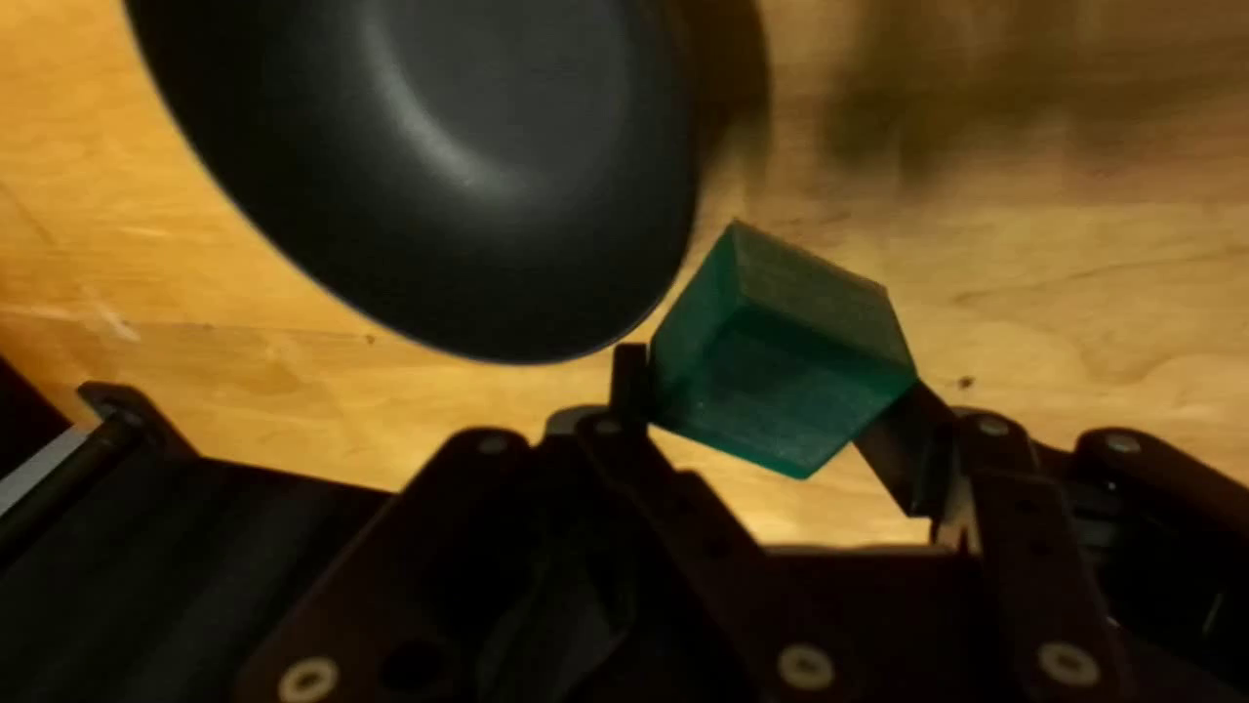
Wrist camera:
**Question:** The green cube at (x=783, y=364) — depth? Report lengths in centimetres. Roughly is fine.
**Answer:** About 13cm.

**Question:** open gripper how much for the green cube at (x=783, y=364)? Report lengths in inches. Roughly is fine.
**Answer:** Just about 2in.

